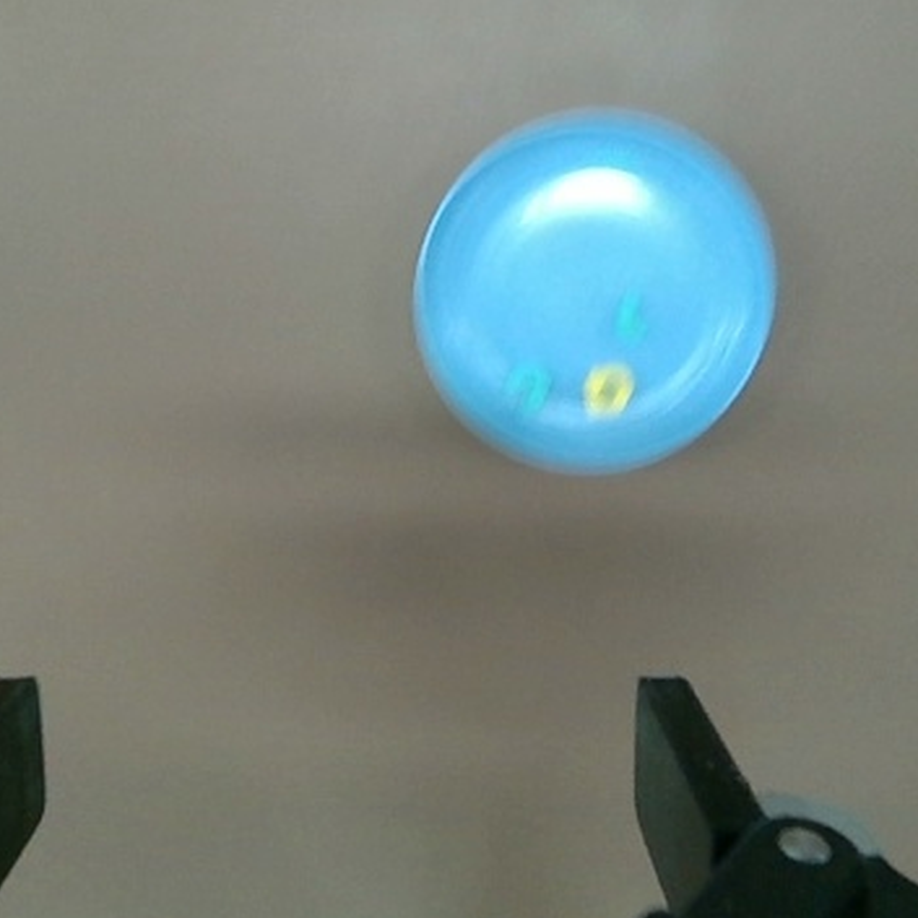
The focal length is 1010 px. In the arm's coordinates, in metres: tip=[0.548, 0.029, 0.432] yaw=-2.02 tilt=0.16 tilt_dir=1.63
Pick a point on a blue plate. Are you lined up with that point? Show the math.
Blue plate: pixel (594, 230)
Going straight down, the gripper lands at: (494, 300)
Error right in the picture ≈ 0.056 m
Error up in the picture ≈ 0.039 m
Picture right, in the arm's axes = (cos(yaw), sin(yaw)) = (cos(-2.02), sin(-2.02)) = (-0.434, -0.901)
Picture up, in the arm's axes = (-sin(yaw), cos(yaw)) = (0.901, -0.434)
Move = error right × picture right + error up × picture up = 0.056 × (-0.434, -0.901) + 0.039 × (0.901, -0.434) = (0.011, -0.067) m
Target = tip + move = (0.548, 0.029) + (0.011, -0.067) = (0.559, -0.038) m
Distance to move = √(0.011² + (-0.067)²) = 0.068 m
Lined up (within 0.02 m)? 0.068 ≥ 0.02, so no
